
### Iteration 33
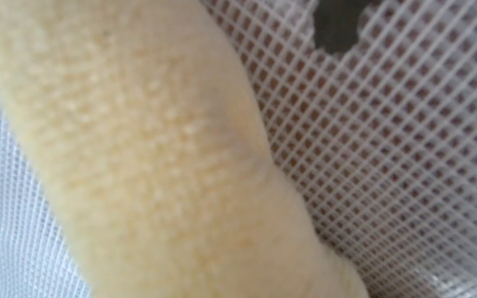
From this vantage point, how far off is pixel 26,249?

Its depth is about 6.1 inches.


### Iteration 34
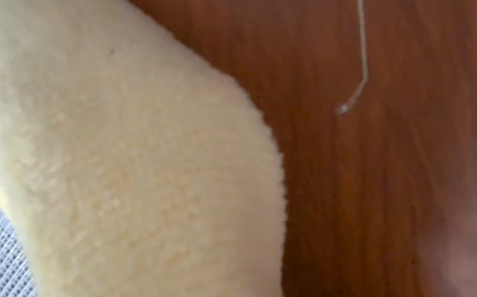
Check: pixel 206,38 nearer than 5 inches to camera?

Yes.

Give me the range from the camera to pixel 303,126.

Its depth is about 3.7 inches.

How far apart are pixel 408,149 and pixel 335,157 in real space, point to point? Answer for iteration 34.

It's about 0.6 inches.

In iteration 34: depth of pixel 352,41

I'd say 3.3 inches.


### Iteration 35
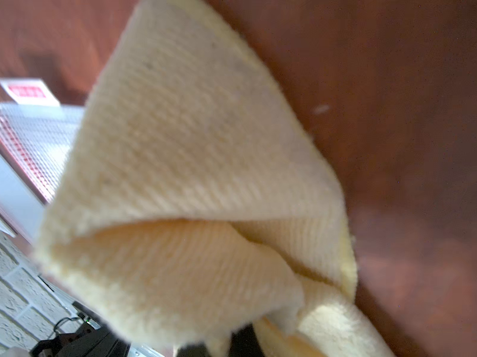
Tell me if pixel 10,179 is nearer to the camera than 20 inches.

Yes.

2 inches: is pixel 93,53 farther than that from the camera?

Yes.

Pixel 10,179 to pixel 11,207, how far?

I'd say 4.3 inches.

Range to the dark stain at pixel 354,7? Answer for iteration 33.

2.1 inches or so.


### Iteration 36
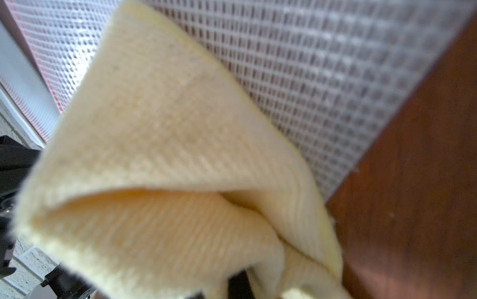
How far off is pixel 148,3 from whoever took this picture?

Roughly 2.3 inches.

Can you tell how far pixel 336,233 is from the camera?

It's about 2.9 inches away.

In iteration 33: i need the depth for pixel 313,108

About 2.6 inches.

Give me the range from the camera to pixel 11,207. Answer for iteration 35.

It's 10.6 inches away.

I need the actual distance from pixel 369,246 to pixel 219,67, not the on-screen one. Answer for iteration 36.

Approximately 3.0 inches.

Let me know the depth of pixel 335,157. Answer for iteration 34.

Somewhere near 3.7 inches.

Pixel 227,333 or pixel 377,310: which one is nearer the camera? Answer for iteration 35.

Going with pixel 227,333.

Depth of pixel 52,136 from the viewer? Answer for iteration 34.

That's 3.1 inches.

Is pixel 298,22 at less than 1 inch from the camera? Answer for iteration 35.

No.

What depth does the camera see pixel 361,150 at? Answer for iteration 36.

I'd estimate 2.1 inches.

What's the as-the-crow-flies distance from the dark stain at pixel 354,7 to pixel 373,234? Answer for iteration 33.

About 2.1 inches, straight-line.

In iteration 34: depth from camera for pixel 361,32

Looks like 3.3 inches.

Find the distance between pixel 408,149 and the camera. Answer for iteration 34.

Its depth is about 3.4 inches.

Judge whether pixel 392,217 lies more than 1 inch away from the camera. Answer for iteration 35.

Yes.

